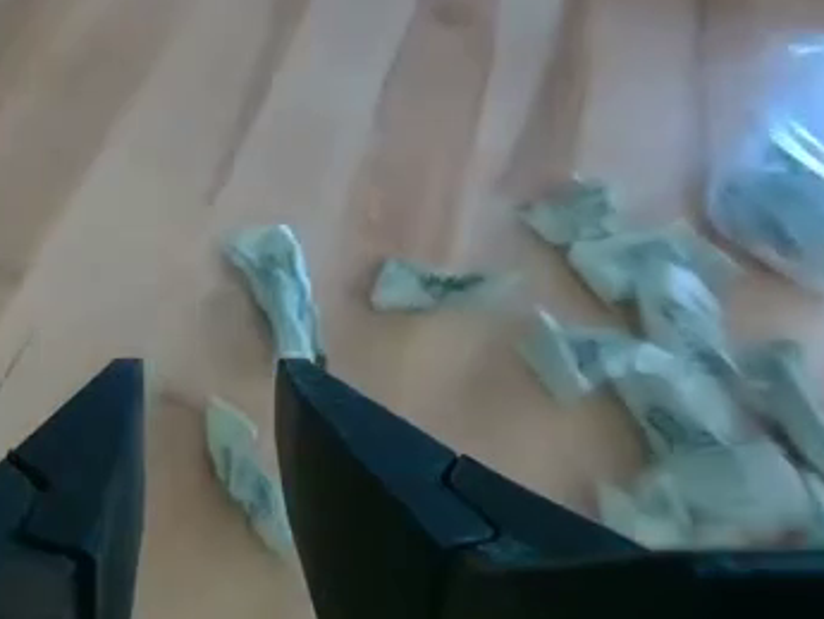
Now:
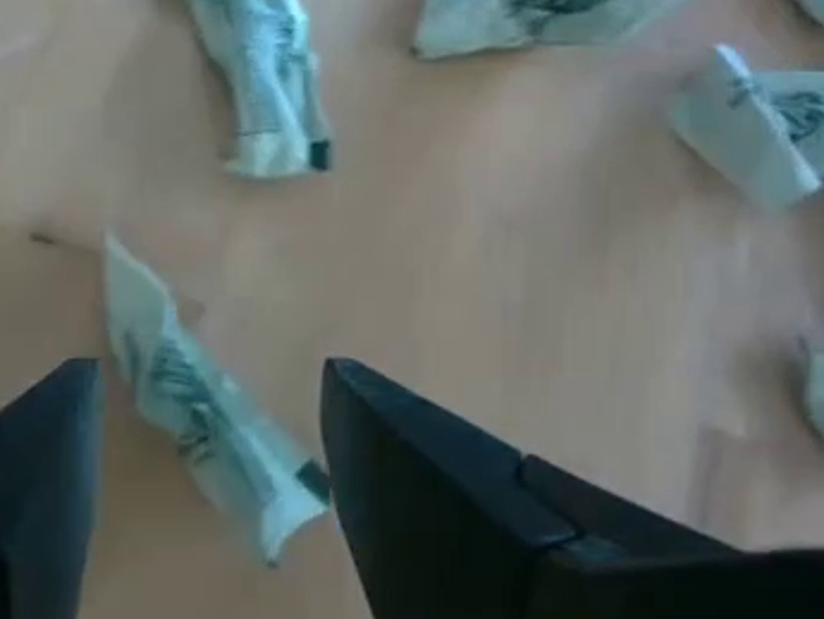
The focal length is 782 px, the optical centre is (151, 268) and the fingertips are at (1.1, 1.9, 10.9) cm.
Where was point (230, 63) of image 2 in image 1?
[270, 308]
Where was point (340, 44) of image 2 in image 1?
[330, 301]
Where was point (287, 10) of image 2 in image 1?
[301, 281]
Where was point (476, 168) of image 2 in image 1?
[407, 375]
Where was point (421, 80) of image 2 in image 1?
[375, 324]
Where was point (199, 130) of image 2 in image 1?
[254, 346]
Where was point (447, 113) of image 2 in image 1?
[389, 343]
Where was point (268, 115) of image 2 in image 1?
[294, 339]
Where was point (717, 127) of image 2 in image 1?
[538, 355]
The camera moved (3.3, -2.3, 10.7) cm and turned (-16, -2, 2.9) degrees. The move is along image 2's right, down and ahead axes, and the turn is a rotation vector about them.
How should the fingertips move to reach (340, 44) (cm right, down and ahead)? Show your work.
In image 1: (330, 301)
Lens distortion: small
Without the rotation = (330, 301) rotated by (16, 2, -2.9) degrees = (361, 68)
Parallax in y = 68 - 44 = 24 px
Pixels from centre = 68 - 268 = -200 px
Depth = (focal length * move down - pixels from centre * move ahead) / parallax = (782 * (-2.3) - (-200) * 10.7) / 24 = (-1798.6 - (-2140)) / 24 = 341.4 / 24 = 14.2 cm
Right of the camera = (x - centre x) * depth / focal length = (340 - 151) * 14.2 / 782 = 3.4 cm
Down from the camera = (y - centre y) * depth / focal length = (44 - 268) * 14.2 / 782 = -4.1 cm
From the fingertips = (right, down, depth) - fingertips = (3.4, -4.1, 14.2) - (1.1, 1.9, 10.9) = (2.3, -6.0, 3.3) cm
Would closing now pinch that exact spot? no
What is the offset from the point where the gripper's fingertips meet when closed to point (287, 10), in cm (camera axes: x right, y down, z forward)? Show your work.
In image 1: (301, 281)
Lens distortion: small
Without the rotation = (301, 281) rotated by (16, 2, -2.9) degrees = (331, 48)
Parallax in x = 331 - 287 = 44 px
Pixels from centre = 331 - 151 = 180 px
Depth = (focal length * move right - pixels from centre * move ahead) / parallax = (782 * 3.3 - 180 * 10.7) / 44 = (2580.6 - 1926) / 44 = 654.6 / 44 = 14.9 cm
Right of the camera = (x - centre x) * depth / focal length = (287 - 151) * 14.9 / 782 = 2.6 cm
Down from the camera = (y - centre y) * depth / focal length = (10 - 268) * 14.9 / 782 = -4.9 cm
From the fingertips = (right, down, depth) - fingertips = (2.6, -4.9, 14.9) - (1.1, 1.9, 10.9) = (1.5, -6.8, 4.0) cm
Would closing now pinch that exact spot? no
